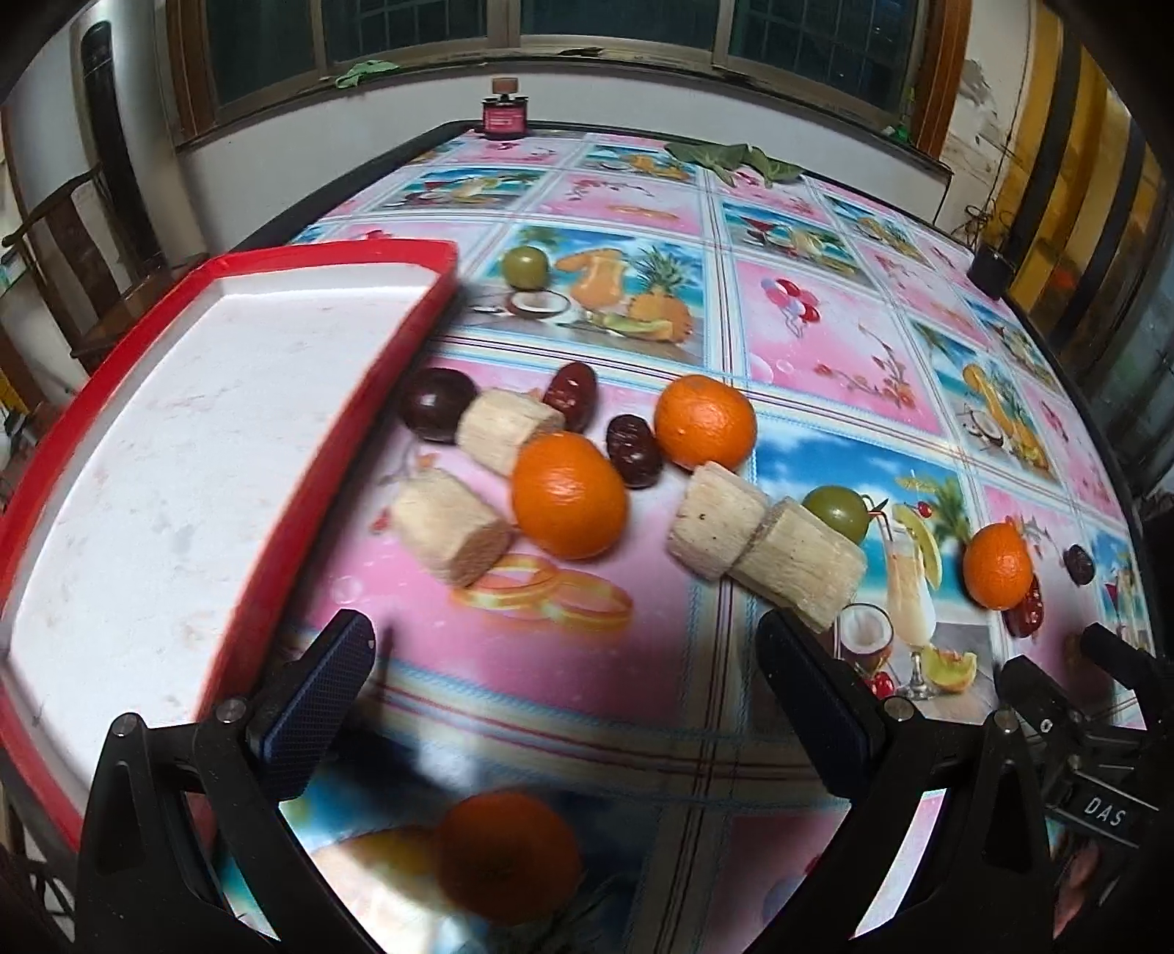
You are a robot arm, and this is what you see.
To slide the dark date horizontally in the image until it touches the green grape at column 837, row 512, which way does the dark date move, right or left? Answer in JSON.
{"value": "right"}
In a mirrored copy of the camera image, which side of the dark date would the green grape at column 837, row 512 appear on: left or right? Answer in JSON.
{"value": "left"}
If the red tray at column 309, row 507 slid sideways at a constant speed, which way, left or right, would get it out of the photo sooner? Answer in JSON.
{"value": "left"}
